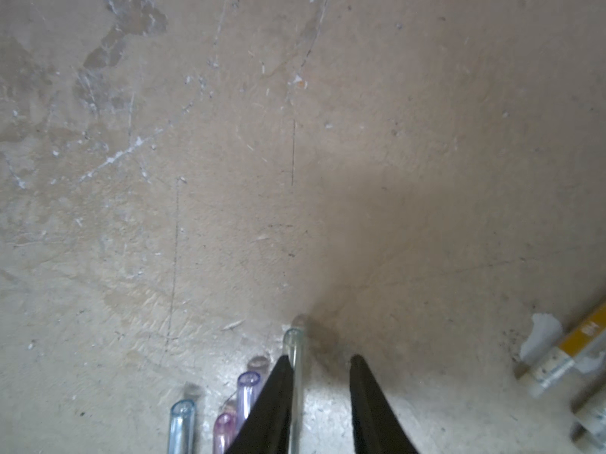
Along the viewing direction, how far away is pixel <321, 258>?
A. 16.7 cm
B. 25.8 cm
C. 10.9 cm
D. 39.7 cm
C

Estimate the camera's range to pixel <405, 380>.
A. 5.4 cm
B. 38.8 cm
C. 10.4 cm
D. 20.1 cm
C

What's the depth of pixel <210, 288> in this frame?
A. 11.7 cm
B. 6.5 cm
A

ok so pixel <449, 267> and pixel <25, 193>, which one is further away from the camera in this shot
A. pixel <449, 267>
B. pixel <25, 193>
B

Roughly how far is pixel <449, 267> from pixel <25, 193> in the actual scene?
A. 19.8 cm
B. 9.2 cm
A

